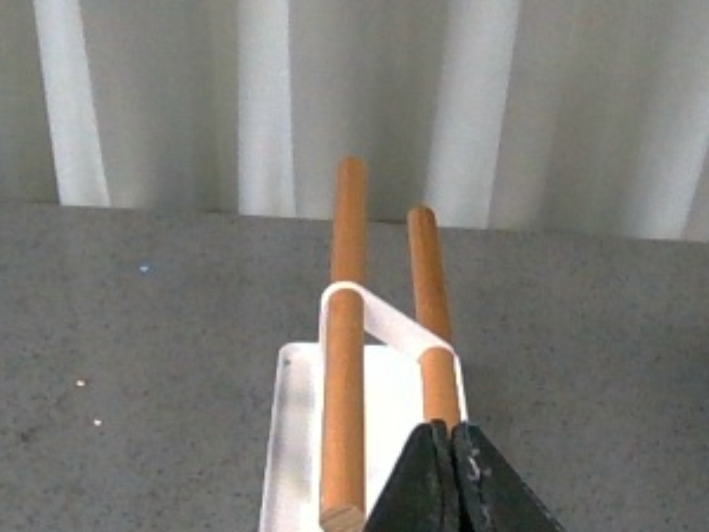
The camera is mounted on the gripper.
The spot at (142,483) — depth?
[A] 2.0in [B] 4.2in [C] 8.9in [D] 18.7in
D
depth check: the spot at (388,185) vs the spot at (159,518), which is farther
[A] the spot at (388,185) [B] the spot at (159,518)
A
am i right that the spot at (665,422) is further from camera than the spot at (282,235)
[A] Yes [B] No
B
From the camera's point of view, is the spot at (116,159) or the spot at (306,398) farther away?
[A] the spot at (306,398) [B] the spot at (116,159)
B
